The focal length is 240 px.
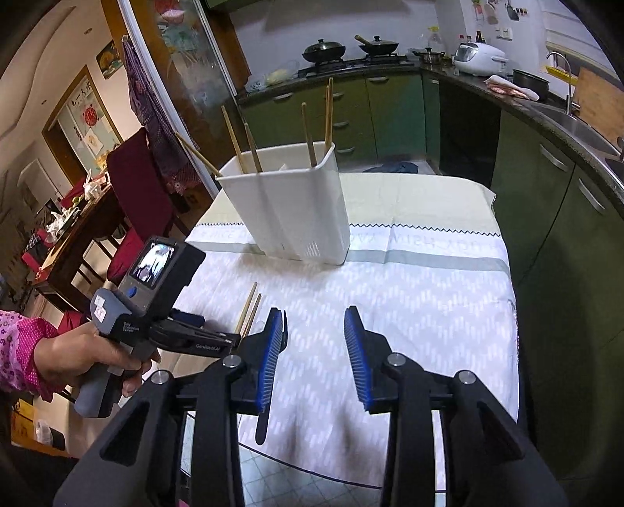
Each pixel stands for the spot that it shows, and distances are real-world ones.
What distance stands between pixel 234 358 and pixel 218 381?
12mm

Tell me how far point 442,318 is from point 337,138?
1.648 m

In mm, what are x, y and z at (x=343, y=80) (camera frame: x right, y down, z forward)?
(213, -1151, 1243)

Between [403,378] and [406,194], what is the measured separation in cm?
39.1

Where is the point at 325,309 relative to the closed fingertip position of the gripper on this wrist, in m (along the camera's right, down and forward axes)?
(0.018, 0.028, 0.167)

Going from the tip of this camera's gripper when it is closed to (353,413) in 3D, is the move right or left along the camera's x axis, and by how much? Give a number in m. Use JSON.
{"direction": "right", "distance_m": 0.043}

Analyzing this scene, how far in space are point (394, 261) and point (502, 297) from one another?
15.9cm

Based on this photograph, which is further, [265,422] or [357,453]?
[265,422]

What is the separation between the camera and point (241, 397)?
63 mm

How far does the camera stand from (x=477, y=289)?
24.8 centimetres

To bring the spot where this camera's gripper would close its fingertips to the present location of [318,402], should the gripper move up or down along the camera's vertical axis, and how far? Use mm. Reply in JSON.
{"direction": "down", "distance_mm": 118}

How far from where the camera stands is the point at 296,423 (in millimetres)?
213

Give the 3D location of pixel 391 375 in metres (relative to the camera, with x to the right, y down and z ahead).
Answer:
(0.028, 0.040, 0.072)

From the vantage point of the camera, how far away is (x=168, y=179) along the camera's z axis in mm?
1193

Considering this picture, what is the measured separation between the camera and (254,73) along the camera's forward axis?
62.72 inches

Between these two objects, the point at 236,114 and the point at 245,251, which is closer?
the point at 245,251

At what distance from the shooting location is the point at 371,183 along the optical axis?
43.9cm

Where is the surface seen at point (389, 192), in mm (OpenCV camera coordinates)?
(143, -118, 408)

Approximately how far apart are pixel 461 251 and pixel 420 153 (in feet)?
5.554

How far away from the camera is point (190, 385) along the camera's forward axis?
0.066 metres

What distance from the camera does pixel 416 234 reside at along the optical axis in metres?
0.332

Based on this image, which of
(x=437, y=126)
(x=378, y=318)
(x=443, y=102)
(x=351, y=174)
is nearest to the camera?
(x=378, y=318)

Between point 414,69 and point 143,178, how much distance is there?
1770 millimetres

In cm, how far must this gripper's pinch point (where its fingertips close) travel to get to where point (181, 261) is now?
14.0

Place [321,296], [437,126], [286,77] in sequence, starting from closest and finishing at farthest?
[321,296], [437,126], [286,77]

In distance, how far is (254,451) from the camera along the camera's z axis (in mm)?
198

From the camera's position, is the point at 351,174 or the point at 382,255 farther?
the point at 351,174
